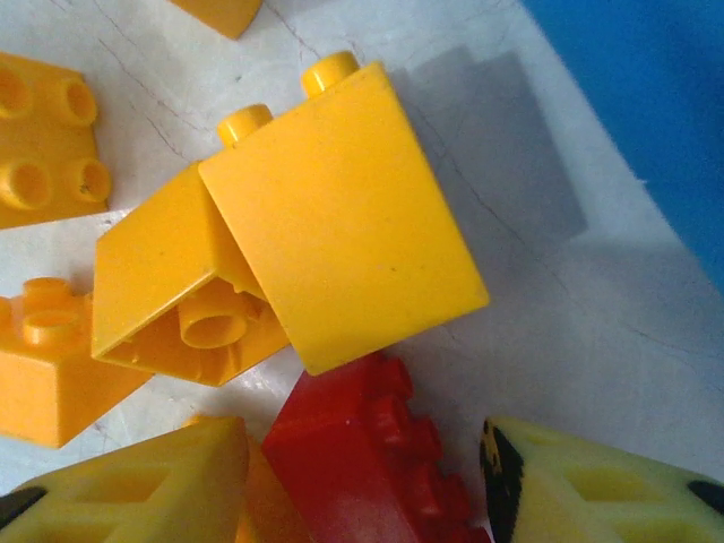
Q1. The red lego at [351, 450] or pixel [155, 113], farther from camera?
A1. Pixel [155, 113].

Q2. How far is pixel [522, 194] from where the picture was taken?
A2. Around 3.6 inches.

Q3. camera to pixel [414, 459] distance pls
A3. Around 3.4 inches.

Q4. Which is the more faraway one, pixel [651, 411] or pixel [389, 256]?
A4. Pixel [651, 411].

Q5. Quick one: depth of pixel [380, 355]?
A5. Around 4.0 inches.

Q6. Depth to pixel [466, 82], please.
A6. Around 3.4 inches.

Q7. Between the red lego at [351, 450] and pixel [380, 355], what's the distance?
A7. Around 1.2 inches.

